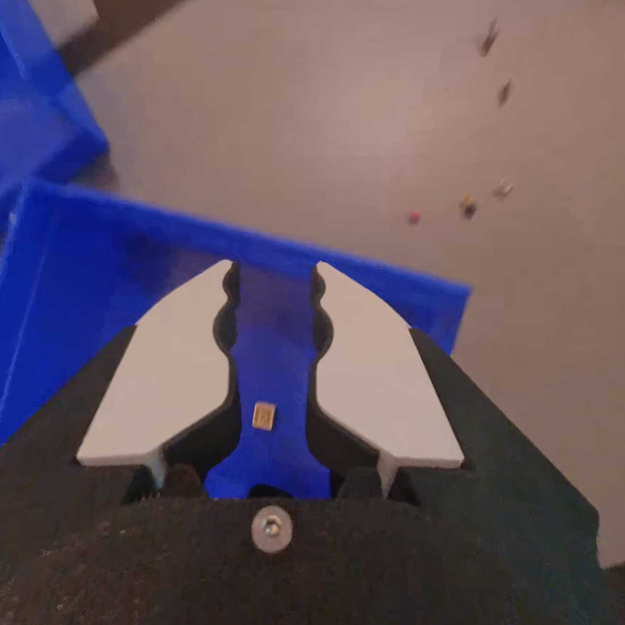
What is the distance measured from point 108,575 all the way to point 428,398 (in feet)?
0.207

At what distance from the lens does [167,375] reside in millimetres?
76

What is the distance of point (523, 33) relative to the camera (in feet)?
0.872

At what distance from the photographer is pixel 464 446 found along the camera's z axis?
0.070 meters

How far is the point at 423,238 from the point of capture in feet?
0.908

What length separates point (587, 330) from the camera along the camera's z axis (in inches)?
10.42

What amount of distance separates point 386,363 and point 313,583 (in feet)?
0.159

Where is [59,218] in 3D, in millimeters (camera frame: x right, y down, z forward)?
(-189, -71, 234)

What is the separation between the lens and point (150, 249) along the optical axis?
0.302 metres

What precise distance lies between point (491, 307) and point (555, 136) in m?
0.134

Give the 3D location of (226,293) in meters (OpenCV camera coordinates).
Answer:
(-0.027, -0.006, 0.103)

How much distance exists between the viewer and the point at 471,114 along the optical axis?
0.271 m

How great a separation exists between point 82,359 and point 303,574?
0.325m

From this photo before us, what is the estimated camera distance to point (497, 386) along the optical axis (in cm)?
27.2

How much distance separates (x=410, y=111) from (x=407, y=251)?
113 mm

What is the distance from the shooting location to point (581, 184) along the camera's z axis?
0.263 meters

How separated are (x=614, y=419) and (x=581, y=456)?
0.109ft

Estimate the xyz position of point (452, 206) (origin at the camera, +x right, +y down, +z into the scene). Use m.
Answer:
(0.105, -0.083, 0.274)
